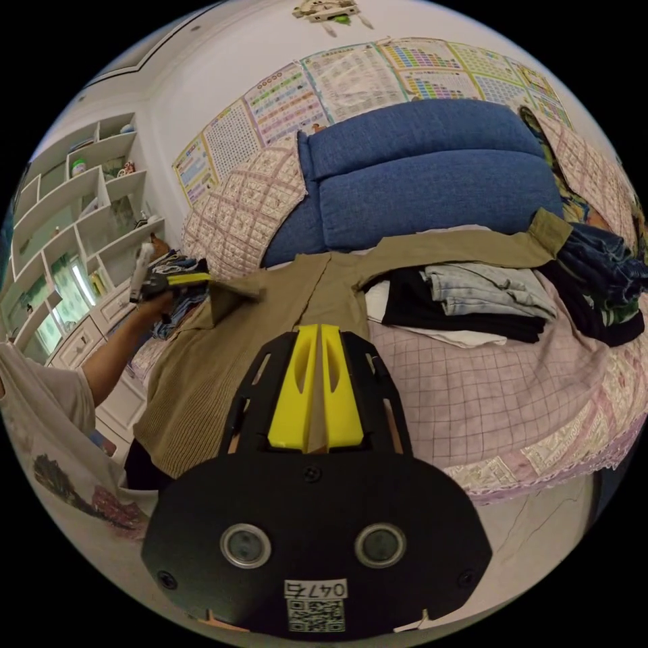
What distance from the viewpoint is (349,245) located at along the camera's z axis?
1139mm

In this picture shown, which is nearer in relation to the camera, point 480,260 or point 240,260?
point 480,260

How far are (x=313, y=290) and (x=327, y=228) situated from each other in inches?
22.83

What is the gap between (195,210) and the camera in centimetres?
154.7

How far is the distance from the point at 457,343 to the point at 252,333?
0.72m

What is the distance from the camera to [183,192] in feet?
6.40

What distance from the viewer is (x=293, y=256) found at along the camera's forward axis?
1.35 metres

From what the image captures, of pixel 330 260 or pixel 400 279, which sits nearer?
pixel 400 279

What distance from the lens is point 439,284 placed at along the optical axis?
453mm

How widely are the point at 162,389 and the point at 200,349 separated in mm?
265

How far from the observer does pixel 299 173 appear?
3.495 feet

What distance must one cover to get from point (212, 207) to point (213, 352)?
1517 mm

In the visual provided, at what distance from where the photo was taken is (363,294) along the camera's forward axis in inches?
25.89

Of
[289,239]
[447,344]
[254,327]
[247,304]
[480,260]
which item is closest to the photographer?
[447,344]

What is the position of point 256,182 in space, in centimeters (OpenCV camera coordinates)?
(-52.7, -112.8, 114.0)

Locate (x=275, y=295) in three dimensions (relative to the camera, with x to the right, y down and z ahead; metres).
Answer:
(-0.268, -0.183, 0.972)

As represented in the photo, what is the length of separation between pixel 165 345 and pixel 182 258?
0.94 meters

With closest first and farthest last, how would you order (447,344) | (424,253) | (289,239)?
(447,344)
(424,253)
(289,239)

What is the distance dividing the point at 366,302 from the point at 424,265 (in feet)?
0.79

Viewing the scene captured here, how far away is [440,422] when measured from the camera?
309mm

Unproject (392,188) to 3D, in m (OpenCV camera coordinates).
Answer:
(0.380, -0.809, 0.871)

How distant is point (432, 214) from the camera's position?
847mm

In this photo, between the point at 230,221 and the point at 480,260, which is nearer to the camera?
the point at 480,260
